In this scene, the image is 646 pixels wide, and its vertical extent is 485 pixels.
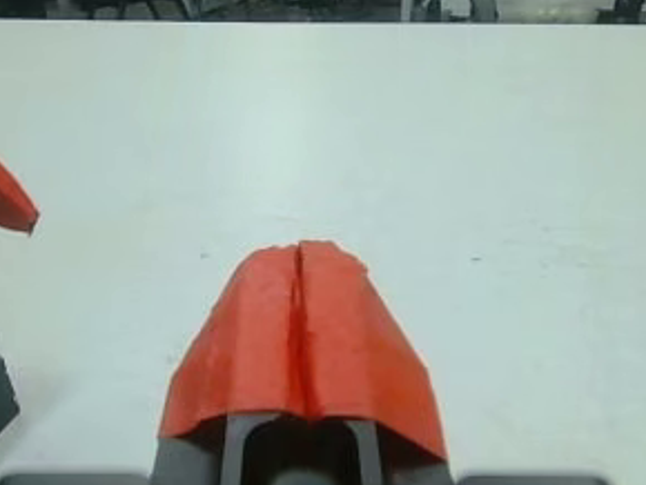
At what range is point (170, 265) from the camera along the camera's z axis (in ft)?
0.85

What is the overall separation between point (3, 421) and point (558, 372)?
16.0 cm

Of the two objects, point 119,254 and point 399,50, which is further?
point 399,50

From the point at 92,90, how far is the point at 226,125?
0.14 metres

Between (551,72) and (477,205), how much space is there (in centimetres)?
20.4

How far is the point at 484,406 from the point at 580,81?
0.31 meters

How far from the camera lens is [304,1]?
321.5 centimetres

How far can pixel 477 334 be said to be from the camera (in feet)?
0.69

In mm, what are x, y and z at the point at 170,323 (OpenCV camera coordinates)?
(-52, 28, 224)

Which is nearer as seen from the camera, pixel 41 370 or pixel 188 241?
pixel 41 370

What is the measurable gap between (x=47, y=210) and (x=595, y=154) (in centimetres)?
26.2

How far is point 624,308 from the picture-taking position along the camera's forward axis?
22.0cm

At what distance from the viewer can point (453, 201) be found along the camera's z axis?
29.5 cm

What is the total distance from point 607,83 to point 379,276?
0.26 metres

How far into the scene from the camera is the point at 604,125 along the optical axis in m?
0.36

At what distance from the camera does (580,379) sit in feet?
0.62

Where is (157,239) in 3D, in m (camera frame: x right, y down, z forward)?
(-0.070, -0.001, 0.278)

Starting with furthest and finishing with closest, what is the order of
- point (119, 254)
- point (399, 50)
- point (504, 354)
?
point (399, 50) → point (119, 254) → point (504, 354)

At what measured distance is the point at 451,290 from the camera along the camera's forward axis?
0.768 ft

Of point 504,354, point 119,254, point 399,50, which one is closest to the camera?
point 504,354

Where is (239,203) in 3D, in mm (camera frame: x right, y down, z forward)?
(-38, -17, 306)

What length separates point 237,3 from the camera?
3.17 meters
